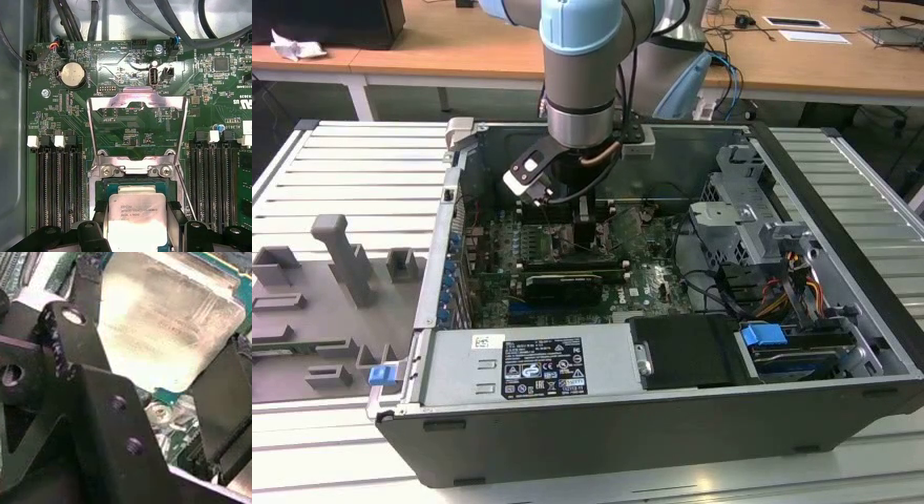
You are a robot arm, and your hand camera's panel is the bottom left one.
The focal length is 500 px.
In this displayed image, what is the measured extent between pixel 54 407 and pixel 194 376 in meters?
0.07

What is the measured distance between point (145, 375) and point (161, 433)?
42mm

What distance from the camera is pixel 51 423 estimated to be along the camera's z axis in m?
0.09

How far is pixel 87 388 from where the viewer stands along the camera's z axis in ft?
0.28

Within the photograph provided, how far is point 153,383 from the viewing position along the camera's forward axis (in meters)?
0.16

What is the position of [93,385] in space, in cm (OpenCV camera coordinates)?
(-0.6, 0.1, 8.8)

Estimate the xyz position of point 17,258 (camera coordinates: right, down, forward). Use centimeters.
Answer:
(-3.3, -3.6, 14.9)

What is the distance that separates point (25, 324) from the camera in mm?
112

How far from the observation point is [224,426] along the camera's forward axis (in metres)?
0.14

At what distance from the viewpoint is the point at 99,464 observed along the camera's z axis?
7.4 cm

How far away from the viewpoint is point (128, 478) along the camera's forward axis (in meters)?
0.07

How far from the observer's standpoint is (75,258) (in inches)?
5.86

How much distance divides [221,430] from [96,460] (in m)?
0.07

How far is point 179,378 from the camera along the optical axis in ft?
0.52

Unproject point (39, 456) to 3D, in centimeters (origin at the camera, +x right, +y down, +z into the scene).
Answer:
(-1.6, 1.4, 9.4)
